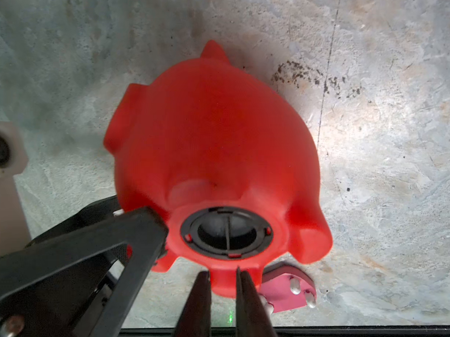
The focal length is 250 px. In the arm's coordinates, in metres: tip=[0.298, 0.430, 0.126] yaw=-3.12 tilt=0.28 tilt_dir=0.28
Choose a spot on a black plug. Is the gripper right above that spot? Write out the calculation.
Black plug: pixel (227, 231)
Where the gripper would land: (234, 227)
Gap right in the image ≈ -0.003 m
Gap up in the image ≈ -0.004 m
Image right, in the arm's axes = (cos(yaw), sin(yaw)) = (cos(-3.12), sin(-3.12)) = (-1.000, -0.022)
Image up, in the arm's axes = (-sin(yaw), cos(yaw)) = (0.022, -1.000)
Move = gap right * image right + gap up * image up = -0.003 * (-1.000, -0.022) + (-0.004) * (0.022, -1.000) = (0.003, 0.004) m
Target = tip + move = (0.298, 0.430) + (0.003, 0.004) = (0.301, 0.434) m
Length of the move = sqrt(0.003^2 + 0.004^2) = 0.005 m
Lined up (within 0.02 m)? 0.005 < 0.02, so yes
